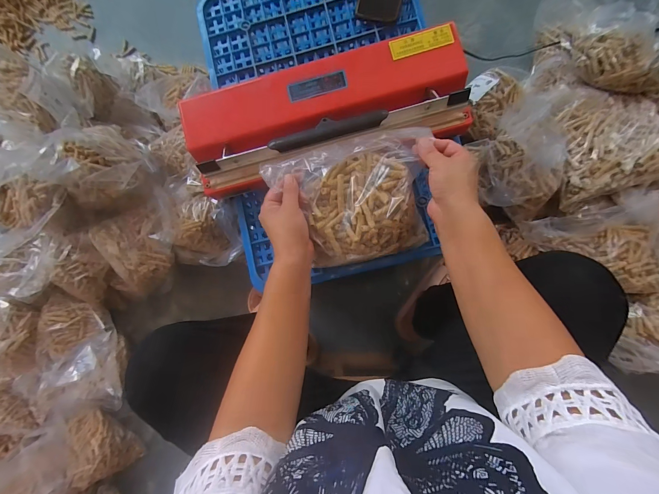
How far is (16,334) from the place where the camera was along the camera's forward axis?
2.189ft

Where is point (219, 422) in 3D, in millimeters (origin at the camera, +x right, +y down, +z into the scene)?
(-122, 194, 310)

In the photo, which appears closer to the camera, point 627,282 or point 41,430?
point 627,282

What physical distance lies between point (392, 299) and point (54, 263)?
83.1cm

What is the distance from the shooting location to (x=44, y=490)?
2.066 feet

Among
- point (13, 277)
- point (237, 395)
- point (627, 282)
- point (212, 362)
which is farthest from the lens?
point (13, 277)

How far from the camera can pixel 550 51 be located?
70.3cm

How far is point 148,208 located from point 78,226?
192 millimetres

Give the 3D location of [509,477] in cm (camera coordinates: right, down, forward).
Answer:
(13.3, 17.0, 20.7)

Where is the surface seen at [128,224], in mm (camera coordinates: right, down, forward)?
(-475, -54, 661)

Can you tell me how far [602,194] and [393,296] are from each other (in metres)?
0.493

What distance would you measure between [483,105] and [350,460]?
0.774 meters

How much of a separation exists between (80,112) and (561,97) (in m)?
1.102

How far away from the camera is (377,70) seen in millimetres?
409

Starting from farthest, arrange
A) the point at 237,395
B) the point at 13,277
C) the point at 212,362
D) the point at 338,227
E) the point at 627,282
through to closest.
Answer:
the point at 13,277 → the point at 627,282 → the point at 212,362 → the point at 338,227 → the point at 237,395

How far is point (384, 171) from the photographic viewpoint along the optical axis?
0.378 meters

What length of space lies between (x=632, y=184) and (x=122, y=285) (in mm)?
1192

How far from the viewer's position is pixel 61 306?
0.727 meters

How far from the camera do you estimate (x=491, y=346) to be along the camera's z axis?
0.987 feet

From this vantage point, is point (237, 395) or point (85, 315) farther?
point (85, 315)

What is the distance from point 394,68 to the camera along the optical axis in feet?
1.342

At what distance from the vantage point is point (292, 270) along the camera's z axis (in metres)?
0.348
